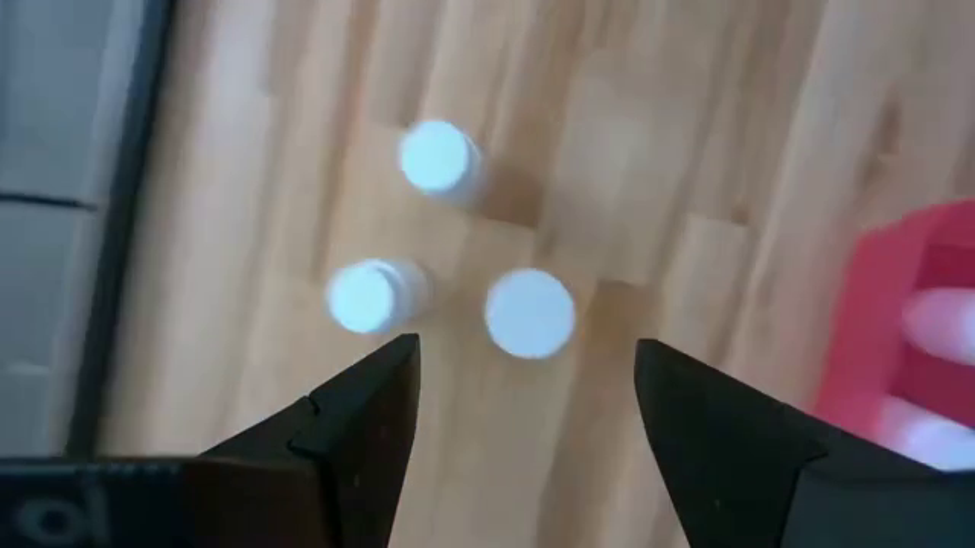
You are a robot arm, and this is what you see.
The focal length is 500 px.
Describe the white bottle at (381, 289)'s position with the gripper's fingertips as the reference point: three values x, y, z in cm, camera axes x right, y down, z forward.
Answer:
(-6.6, -1.4, 14.3)
